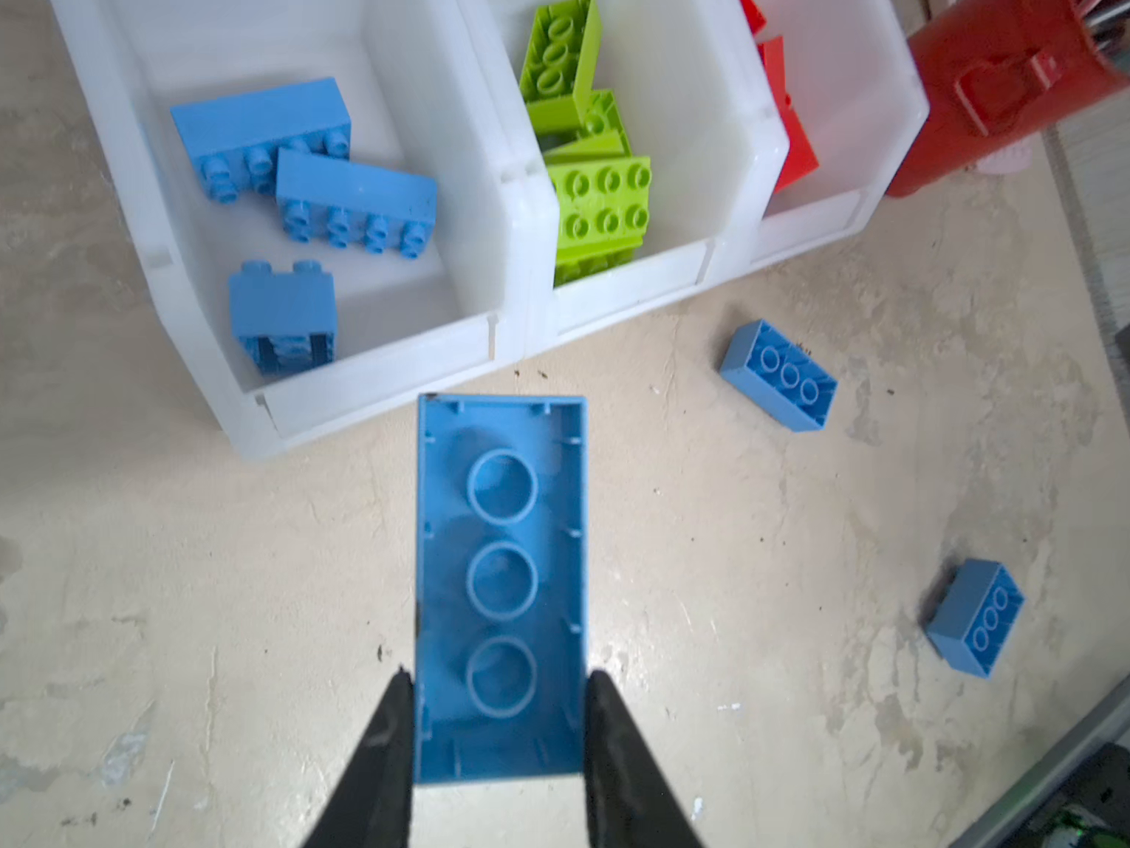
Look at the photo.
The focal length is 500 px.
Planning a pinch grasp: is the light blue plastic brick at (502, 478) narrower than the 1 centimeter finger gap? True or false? false
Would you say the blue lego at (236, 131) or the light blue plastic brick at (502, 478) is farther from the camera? It's the blue lego.
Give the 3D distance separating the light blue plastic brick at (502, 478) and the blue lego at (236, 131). Somewhere around 18.0 centimeters.
